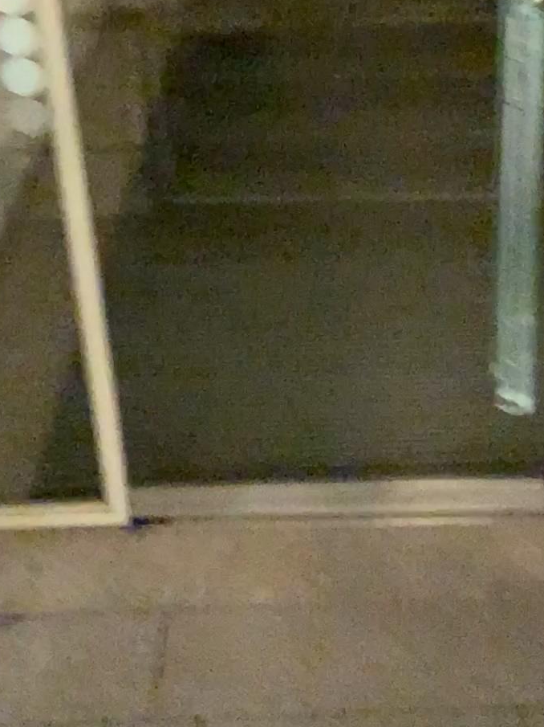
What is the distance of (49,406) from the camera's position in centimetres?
435

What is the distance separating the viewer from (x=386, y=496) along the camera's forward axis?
3802mm

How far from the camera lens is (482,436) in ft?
13.2

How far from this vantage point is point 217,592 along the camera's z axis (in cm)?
360

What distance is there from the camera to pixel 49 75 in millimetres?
3064

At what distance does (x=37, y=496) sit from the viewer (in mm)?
3992

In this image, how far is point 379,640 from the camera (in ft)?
11.2

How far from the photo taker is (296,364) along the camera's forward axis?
453 centimetres

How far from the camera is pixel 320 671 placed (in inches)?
131
